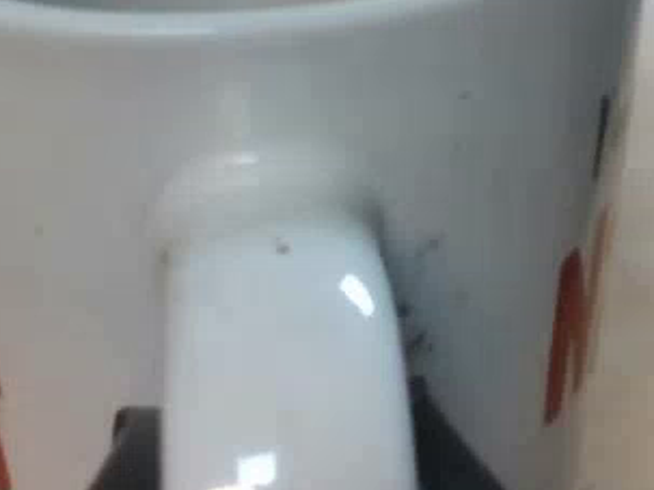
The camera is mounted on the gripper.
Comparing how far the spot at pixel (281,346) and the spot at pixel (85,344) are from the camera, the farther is the spot at pixel (85,344).
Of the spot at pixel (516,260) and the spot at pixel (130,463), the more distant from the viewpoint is the spot at pixel (516,260).
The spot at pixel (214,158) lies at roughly 11 centimeters from the camera.
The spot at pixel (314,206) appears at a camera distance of 11 centimeters.
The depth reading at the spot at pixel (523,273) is 14 centimeters.
